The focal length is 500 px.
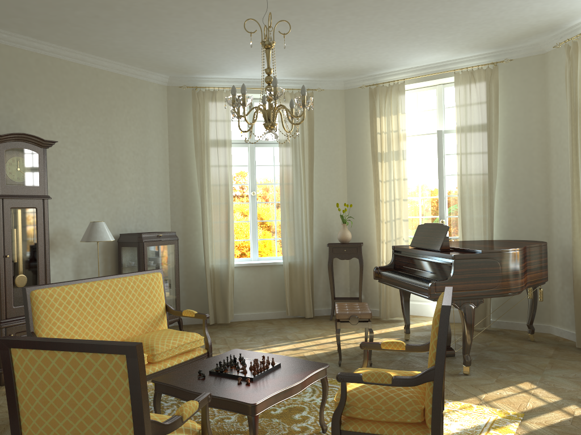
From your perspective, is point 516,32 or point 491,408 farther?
point 516,32

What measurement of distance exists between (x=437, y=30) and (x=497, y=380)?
12.3 feet

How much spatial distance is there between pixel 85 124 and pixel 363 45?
11.6ft

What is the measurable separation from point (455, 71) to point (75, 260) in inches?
217

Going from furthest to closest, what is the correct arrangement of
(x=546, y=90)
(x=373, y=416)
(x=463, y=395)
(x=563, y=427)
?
(x=546, y=90) > (x=463, y=395) > (x=563, y=427) > (x=373, y=416)

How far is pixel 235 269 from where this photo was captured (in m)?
7.51

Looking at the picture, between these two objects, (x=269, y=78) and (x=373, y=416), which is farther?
(x=269, y=78)

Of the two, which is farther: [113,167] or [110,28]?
[113,167]

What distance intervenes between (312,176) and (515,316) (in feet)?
11.0

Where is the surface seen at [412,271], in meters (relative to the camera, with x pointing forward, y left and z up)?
(5.59, -1.36, -0.60)

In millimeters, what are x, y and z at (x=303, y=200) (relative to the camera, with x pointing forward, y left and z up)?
(7489, -190, 258)

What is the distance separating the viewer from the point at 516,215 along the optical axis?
6.47m

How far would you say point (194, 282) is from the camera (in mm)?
7393

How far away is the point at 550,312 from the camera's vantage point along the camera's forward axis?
20.6 ft

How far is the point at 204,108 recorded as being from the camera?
7286 mm

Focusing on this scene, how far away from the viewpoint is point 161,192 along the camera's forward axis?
7.20 m

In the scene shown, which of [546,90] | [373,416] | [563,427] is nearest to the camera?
[373,416]

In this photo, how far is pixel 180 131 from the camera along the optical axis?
7351 mm

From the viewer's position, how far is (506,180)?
257 inches

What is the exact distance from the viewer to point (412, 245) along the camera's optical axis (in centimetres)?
575

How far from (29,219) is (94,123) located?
171 centimetres

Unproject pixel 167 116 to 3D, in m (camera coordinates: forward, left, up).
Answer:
(7.31, 1.79, 1.47)

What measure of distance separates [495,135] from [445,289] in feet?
13.2
